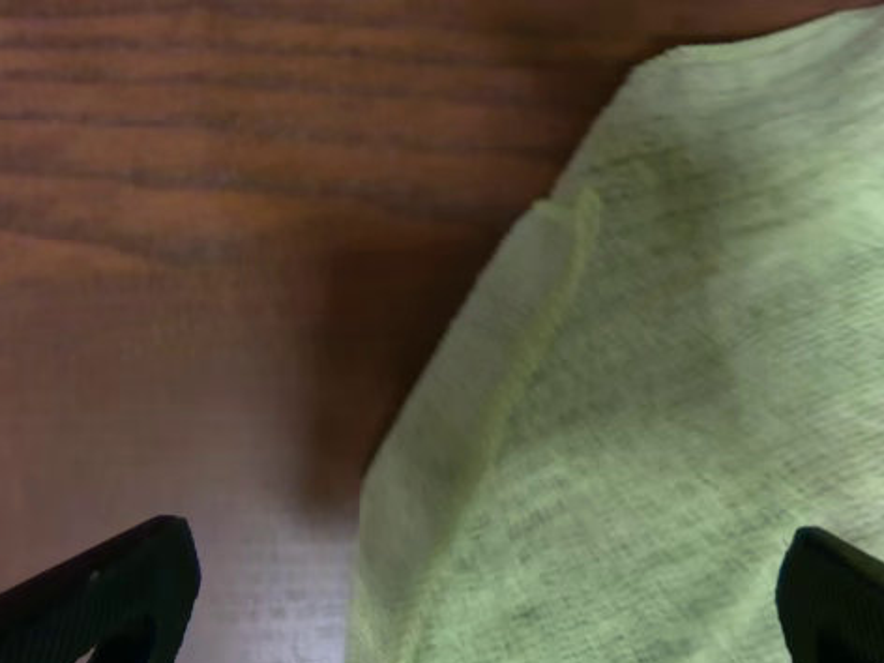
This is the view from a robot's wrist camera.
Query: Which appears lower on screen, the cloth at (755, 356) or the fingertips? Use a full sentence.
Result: The fingertips are lower in the 2D image.
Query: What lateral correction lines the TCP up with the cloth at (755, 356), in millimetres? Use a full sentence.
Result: With respect to the gripper tips, the lateral displacement of the cloth at (755, 356) is 72 mm to the right.
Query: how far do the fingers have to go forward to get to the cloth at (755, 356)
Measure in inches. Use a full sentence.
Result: Along the tool axis, the cloth at (755, 356) sits beyond the tool tip by 3 in.
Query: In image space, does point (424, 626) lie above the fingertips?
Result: No.
